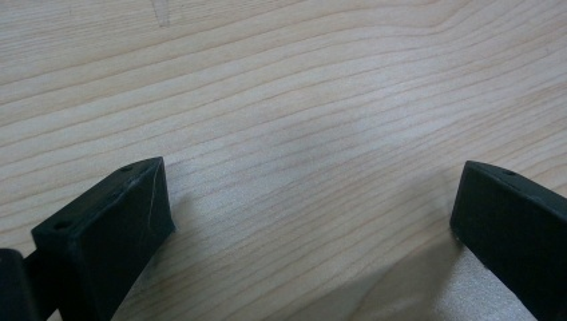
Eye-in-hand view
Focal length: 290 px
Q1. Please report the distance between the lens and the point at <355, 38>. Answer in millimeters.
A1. 131

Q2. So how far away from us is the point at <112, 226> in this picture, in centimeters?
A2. 6.2

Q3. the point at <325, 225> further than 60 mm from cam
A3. Yes

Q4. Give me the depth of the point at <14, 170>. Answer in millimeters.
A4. 105

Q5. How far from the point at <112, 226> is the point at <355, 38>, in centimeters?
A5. 12.0

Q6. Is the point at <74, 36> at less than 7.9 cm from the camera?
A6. No

